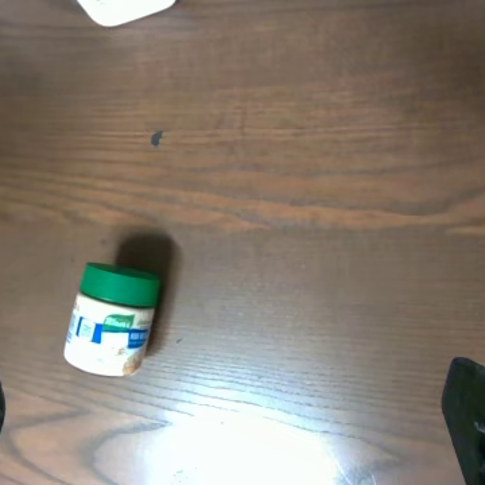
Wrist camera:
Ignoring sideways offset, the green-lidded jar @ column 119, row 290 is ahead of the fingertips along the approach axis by 23.0 centimetres.
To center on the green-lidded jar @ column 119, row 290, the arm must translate left.
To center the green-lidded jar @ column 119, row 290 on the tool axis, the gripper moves 7.8 centimetres left and 11.0 centimetres down.
